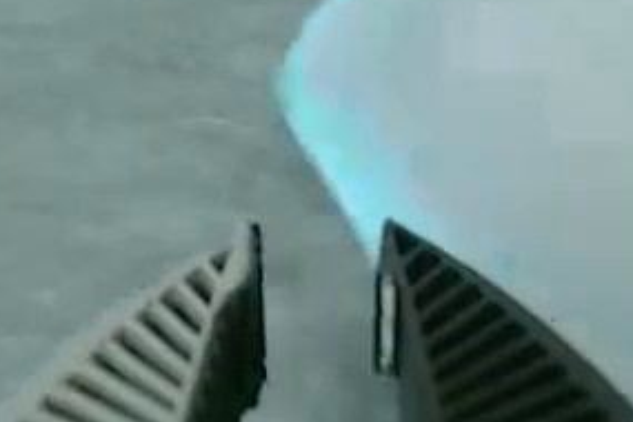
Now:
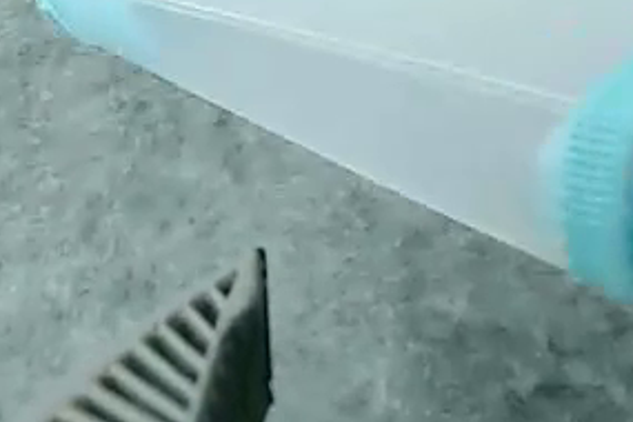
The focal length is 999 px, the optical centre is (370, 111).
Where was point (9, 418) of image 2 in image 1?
hidden
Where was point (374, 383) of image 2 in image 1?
out of view
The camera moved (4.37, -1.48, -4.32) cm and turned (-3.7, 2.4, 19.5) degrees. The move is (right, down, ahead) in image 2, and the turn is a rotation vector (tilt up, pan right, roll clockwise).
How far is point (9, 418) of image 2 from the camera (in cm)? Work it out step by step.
In image 1: hidden, so can't triangulate
Depth ≈ 24.7 cm
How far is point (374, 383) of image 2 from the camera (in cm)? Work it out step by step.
In image 1: out of view, so can't triangulate
Depth ≈ 23.7 cm
